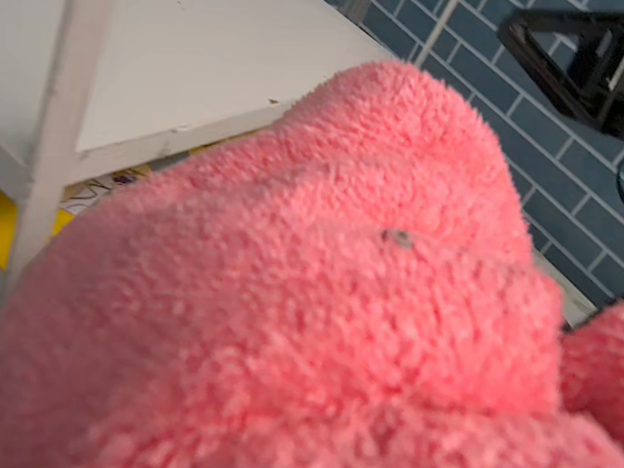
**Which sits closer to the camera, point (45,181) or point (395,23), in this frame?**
point (45,181)

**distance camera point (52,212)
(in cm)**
16.5 cm

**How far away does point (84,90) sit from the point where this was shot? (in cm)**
14.4 cm

